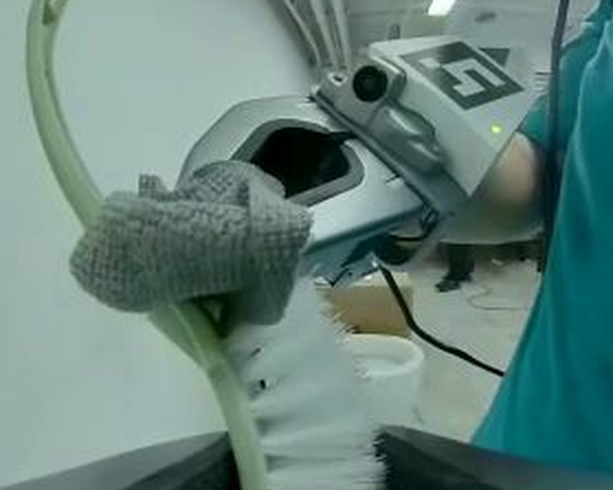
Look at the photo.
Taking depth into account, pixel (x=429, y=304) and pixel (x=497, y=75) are 9.5 ft apart.
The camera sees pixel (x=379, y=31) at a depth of 11.0 ft.
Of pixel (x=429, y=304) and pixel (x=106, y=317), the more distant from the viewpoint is pixel (x=429, y=304).
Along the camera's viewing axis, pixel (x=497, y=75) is 0.5 ft out.
